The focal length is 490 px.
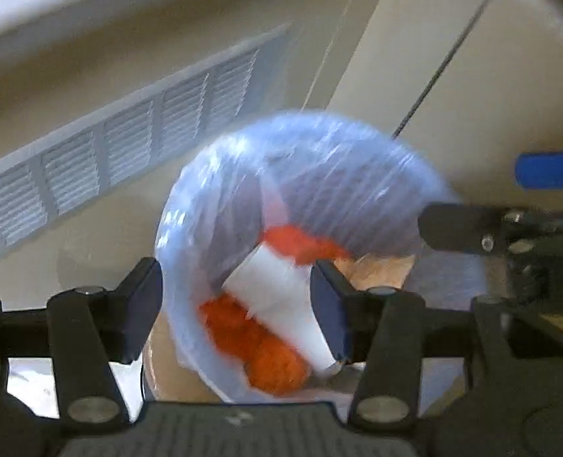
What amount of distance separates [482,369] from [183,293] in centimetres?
25.4

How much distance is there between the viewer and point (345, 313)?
11.1cm

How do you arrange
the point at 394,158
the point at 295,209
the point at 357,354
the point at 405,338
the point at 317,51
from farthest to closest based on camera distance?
the point at 295,209 → the point at 394,158 → the point at 317,51 → the point at 357,354 → the point at 405,338

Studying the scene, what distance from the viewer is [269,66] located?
307mm

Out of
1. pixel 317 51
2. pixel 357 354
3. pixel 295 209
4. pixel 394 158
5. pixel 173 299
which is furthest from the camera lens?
pixel 295 209

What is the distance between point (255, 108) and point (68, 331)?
281mm

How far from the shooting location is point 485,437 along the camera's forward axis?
0.058 m

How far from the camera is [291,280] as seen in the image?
1.320ft

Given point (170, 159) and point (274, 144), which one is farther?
point (274, 144)

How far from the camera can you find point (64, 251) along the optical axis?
0.317m

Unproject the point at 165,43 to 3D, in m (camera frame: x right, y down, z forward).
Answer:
(-0.054, -0.086, 0.216)

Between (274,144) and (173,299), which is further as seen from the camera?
(274,144)

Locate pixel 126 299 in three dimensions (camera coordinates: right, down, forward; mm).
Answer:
(-35, 17, 109)

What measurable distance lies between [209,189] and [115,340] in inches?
9.61

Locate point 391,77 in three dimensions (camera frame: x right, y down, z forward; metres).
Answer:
(0.089, -0.118, 0.374)

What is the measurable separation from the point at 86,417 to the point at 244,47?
0.241 m

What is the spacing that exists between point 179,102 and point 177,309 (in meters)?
0.126

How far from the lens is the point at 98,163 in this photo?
0.858 ft

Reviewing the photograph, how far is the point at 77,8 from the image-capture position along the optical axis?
0.517ft

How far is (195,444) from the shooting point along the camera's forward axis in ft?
0.193

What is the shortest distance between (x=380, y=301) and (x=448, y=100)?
281mm

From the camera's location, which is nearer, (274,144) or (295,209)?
(274,144)

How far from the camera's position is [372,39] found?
1.195ft
